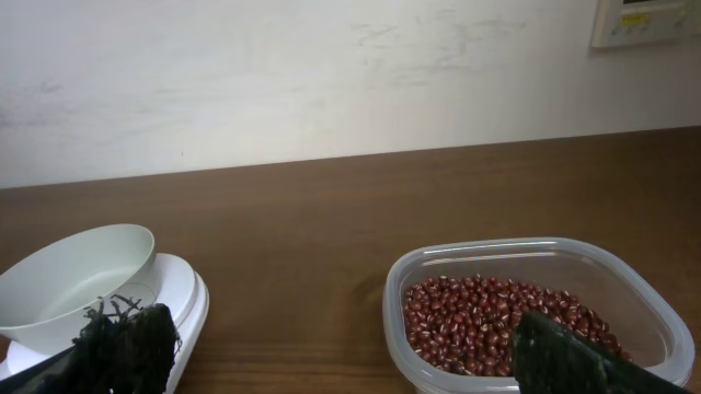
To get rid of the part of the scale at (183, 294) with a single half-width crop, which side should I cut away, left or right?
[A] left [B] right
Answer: [A]
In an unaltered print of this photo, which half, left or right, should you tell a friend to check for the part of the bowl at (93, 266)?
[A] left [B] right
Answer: [A]
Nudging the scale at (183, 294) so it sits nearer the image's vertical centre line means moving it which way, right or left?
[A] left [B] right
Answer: [B]
